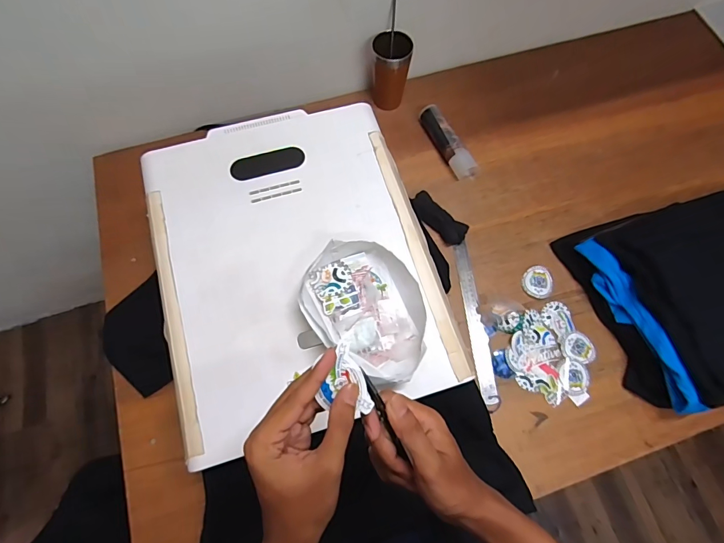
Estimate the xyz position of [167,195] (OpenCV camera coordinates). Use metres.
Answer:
(-0.309, -0.120, 0.634)

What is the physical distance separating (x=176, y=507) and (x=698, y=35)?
1530mm

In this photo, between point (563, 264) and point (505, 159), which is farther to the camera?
point (505, 159)

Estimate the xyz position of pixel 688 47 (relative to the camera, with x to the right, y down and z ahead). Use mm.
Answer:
(792, -543, 968)

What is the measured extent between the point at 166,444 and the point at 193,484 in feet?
0.27

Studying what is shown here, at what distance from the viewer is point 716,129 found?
906 mm

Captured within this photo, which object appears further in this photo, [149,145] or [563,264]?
[149,145]

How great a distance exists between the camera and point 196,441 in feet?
1.71

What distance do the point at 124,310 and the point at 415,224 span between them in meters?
0.55

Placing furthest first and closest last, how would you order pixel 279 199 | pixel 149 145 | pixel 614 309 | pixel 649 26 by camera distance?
pixel 649 26 → pixel 149 145 → pixel 614 309 → pixel 279 199

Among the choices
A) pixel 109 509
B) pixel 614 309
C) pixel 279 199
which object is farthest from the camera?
pixel 109 509

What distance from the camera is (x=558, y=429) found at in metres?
0.69

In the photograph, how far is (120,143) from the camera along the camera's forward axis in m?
0.90

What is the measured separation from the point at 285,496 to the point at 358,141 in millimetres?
547

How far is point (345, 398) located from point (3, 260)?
66.60 inches

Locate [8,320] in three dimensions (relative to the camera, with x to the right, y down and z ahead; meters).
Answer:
(-1.375, 0.192, 1.552)

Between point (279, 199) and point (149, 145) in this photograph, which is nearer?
point (279, 199)

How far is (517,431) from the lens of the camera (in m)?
0.69

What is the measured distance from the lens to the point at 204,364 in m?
0.54

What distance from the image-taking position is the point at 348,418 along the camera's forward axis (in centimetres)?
32.0

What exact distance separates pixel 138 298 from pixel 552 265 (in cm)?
80.1

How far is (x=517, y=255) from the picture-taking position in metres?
0.80

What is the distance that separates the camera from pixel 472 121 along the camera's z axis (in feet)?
2.96
